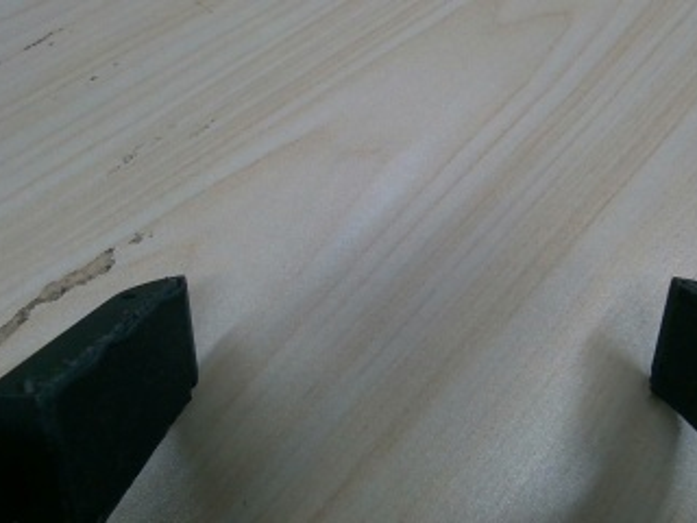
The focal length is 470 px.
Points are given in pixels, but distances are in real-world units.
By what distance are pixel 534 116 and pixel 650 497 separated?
99 mm

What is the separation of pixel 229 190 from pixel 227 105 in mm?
29

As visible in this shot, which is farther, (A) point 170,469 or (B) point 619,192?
(B) point 619,192

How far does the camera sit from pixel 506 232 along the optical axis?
118 mm

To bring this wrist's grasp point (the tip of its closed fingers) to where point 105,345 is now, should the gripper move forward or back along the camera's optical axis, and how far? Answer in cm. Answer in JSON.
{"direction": "back", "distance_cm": 4.6}

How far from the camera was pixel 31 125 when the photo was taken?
0.139 m

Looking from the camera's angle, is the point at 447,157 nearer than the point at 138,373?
No

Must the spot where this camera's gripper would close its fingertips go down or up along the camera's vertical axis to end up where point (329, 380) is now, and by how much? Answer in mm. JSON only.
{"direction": "down", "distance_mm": 19}

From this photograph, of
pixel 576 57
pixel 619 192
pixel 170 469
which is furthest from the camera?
pixel 576 57

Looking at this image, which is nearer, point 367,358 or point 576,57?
point 367,358

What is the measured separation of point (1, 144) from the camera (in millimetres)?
136

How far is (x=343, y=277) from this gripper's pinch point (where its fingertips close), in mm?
19

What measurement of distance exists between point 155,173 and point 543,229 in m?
0.103

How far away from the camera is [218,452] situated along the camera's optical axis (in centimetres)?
10.0

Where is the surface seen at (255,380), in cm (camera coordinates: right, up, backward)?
(-2.0, -2.6, -10.6)

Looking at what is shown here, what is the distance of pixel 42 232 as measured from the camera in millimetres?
124

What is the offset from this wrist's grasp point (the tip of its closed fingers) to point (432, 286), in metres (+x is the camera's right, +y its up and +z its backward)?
(0.003, 0.002, 0.000)

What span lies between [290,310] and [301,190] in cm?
3.3

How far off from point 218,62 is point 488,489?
13.7 centimetres

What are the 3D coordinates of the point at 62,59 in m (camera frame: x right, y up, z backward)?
(-0.087, 0.061, -0.150)

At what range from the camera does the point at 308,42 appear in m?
0.148

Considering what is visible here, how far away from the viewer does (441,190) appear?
0.124 m

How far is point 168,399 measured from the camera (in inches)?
3.20

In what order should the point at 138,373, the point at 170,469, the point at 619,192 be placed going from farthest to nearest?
the point at 619,192 > the point at 170,469 > the point at 138,373

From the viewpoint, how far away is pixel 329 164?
0.422 feet

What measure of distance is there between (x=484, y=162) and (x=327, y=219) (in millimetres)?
46

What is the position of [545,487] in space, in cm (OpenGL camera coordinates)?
(4.0, -4.6, -9.4)
